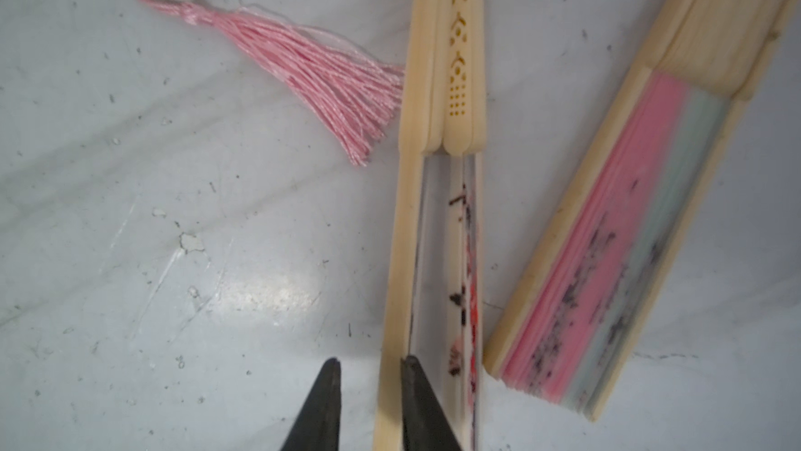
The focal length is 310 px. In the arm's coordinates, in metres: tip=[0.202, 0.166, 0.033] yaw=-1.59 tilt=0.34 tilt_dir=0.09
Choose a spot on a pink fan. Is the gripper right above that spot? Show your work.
Pink fan: pixel (607, 256)
Going straight down, the gripper lands at: (375, 364)
Gap right in the picture: about 0.076 m
Gap up in the picture: about 0.033 m
Picture right, in the arm's axes = (cos(yaw), sin(yaw)) = (cos(-1.59), sin(-1.59)) = (-0.019, -1.000)
Picture up, in the arm's axes = (-sin(yaw), cos(yaw)) = (1.000, -0.019)
Move = gap right * picture right + gap up * picture up = 0.076 * (-0.019, -1.000) + 0.033 * (1.000, -0.019) = (0.032, -0.077) m
New position = tip + move = (0.202, 0.166) + (0.032, -0.077) = (0.234, 0.089) m
Distance to move = sqrt(0.032^2 + (-0.077)^2) = 0.083 m
Lined up (within 0.02 m)? 0.083 >= 0.02, so no
